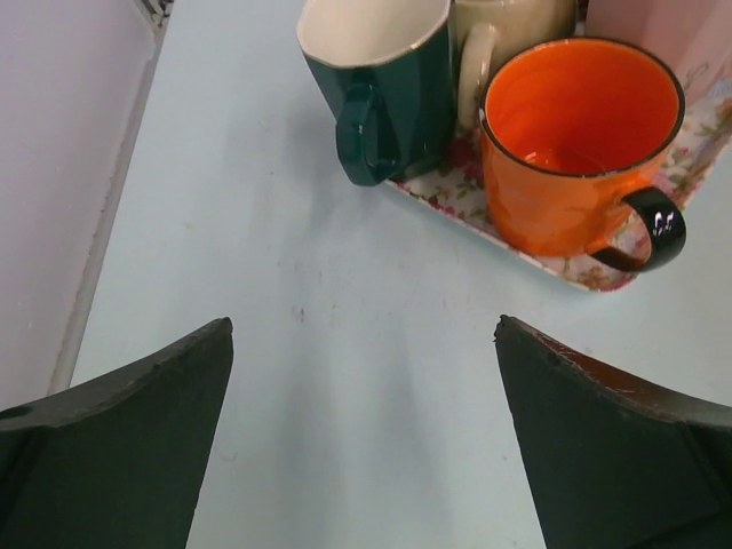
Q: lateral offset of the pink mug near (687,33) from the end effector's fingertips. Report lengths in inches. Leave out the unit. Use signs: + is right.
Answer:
6.3
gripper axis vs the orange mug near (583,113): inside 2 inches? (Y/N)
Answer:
N
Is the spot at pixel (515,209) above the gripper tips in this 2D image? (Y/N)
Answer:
Y
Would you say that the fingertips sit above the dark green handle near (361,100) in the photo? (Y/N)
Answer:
N
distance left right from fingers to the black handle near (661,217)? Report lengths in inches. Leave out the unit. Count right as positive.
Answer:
4.8
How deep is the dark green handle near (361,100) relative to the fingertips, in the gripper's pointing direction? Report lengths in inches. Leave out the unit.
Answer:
5.0
